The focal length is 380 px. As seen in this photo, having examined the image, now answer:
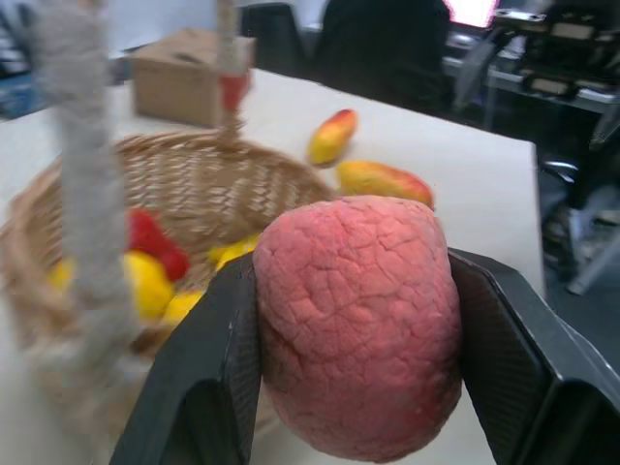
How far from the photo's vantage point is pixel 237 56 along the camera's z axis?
25.4 centimetres

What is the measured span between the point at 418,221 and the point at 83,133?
86 mm

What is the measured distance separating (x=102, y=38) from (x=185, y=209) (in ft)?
0.760

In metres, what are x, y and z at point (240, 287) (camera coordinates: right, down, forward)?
(-0.013, 0.010, 0.074)

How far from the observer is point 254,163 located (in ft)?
1.001

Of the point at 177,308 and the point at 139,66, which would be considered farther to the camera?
the point at 139,66

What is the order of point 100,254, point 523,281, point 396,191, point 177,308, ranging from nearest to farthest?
point 523,281
point 100,254
point 177,308
point 396,191

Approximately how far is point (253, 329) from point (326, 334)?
0.014 meters

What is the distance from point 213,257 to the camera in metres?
0.331

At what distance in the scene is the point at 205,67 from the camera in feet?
1.700

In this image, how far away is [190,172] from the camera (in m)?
0.305

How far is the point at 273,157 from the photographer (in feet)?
0.981

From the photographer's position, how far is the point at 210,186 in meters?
0.315

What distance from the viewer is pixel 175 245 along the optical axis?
0.990 feet

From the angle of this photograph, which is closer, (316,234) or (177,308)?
(316,234)

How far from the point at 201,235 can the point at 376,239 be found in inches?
10.85

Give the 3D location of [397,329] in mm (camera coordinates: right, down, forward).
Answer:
(17, 18, 72)

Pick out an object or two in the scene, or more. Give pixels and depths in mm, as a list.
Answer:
- peach (355,325): 72 mm
